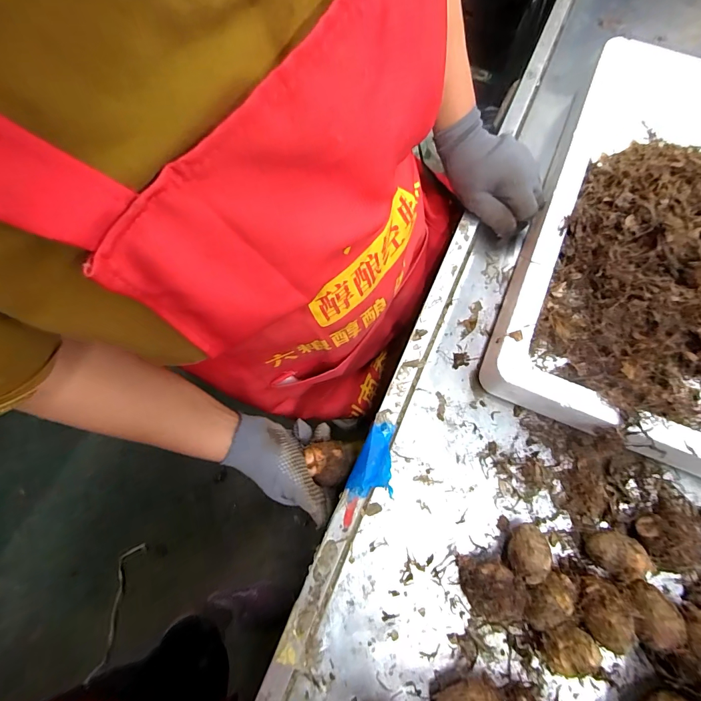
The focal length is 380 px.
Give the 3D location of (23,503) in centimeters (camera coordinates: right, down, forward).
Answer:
(-95.2, 44.4, 109.4)

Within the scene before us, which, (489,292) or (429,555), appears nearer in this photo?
(429,555)

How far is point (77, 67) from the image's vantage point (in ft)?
0.372

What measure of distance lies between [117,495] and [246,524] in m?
0.403

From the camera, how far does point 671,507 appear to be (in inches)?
13.95

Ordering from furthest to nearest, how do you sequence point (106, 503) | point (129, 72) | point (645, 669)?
point (106, 503) > point (645, 669) > point (129, 72)

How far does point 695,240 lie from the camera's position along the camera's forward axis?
374 millimetres

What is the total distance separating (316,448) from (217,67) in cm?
32.2

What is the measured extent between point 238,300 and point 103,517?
1.231 m

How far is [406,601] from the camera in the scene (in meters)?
0.346

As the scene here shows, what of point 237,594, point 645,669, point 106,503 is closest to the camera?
point 645,669

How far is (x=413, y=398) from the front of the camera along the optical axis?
387 mm

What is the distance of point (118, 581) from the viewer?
3.412 ft

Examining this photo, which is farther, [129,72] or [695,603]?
[695,603]

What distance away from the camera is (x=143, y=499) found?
109.9 cm

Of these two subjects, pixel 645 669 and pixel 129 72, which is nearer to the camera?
pixel 129 72

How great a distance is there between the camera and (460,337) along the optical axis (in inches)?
15.93

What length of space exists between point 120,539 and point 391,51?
1320mm

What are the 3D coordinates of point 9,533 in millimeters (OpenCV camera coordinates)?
(-957, 514, 1054)

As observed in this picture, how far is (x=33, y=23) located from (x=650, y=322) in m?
0.461

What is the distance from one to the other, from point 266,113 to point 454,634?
417 millimetres

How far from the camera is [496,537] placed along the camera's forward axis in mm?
357

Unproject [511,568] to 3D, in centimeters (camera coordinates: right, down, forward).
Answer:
(13.9, 18.8, 32.5)
